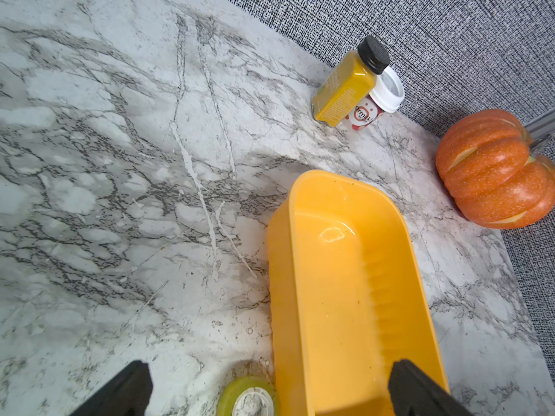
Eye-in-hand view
Find the gripper displacement, left-right and up-down in the camera view, that aligns it with the roll near <249, 413>. Roughly is fine.
Answer: Left 1 inch, down 5 inches.
How far ahead of the fingertips is the roll near <249, 413>, measured along the gripper's pointing direction? Roughly is fine.
Answer: 2 inches.
